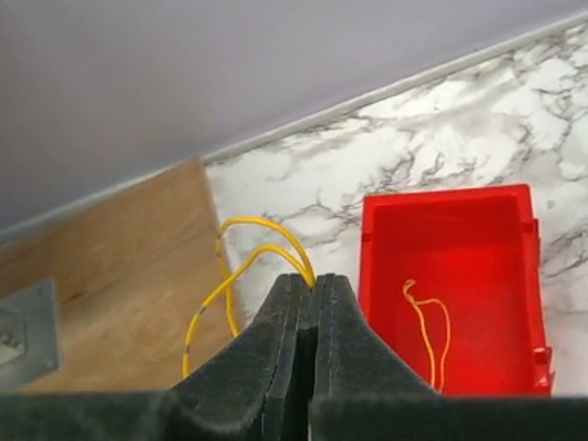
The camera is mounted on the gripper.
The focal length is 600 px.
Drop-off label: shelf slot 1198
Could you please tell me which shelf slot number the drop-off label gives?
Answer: The drop-off label gives shelf slot 1198.
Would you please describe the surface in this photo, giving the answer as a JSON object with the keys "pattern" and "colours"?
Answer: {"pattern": "part marble-look, part wood-look", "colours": ["white", "grey", "brown"]}
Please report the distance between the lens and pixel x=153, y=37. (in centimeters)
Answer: approximately 50.2 cm
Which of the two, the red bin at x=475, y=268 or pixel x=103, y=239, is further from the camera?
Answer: pixel x=103, y=239
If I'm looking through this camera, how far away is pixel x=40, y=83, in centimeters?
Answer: approximately 52.0 cm
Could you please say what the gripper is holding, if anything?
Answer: A yellow cord or cable
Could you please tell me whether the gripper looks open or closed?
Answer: Closed, or nearly so
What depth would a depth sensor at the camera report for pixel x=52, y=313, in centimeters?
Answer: approximately 57.6 cm
